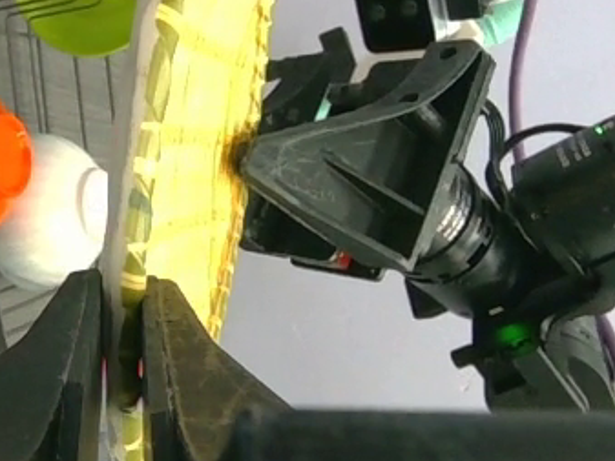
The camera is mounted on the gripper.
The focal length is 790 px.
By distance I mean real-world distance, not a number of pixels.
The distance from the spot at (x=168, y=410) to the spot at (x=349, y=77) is 319 mm.
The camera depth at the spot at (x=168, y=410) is 78 mm.
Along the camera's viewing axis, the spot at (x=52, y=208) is 520 mm out.
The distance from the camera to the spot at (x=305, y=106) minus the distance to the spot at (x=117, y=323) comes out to 234 mm.
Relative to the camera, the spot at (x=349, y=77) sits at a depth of 382 mm.
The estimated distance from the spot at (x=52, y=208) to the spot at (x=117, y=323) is 420 mm.
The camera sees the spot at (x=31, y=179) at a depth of 517 mm.
